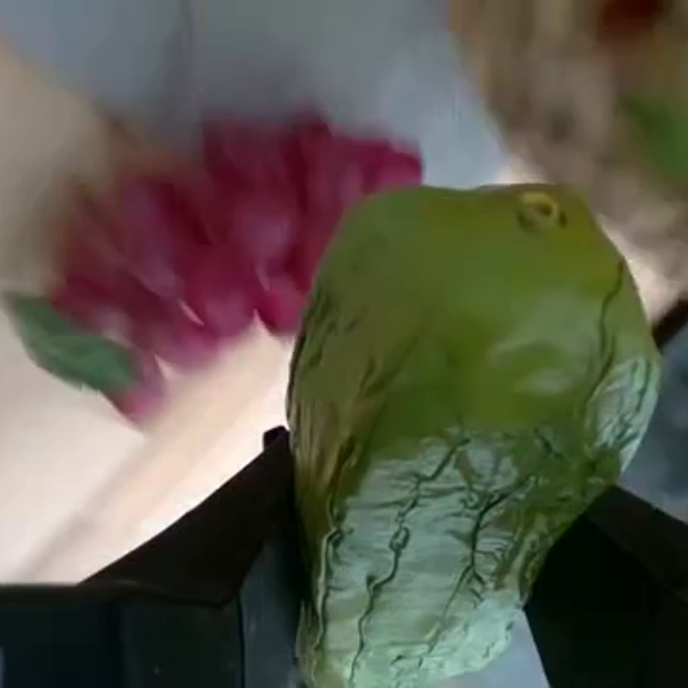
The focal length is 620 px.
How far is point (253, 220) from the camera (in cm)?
16.0
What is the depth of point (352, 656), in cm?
9.0
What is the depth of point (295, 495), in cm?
8.2
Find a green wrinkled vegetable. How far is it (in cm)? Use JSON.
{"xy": [474, 371], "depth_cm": 6.4}
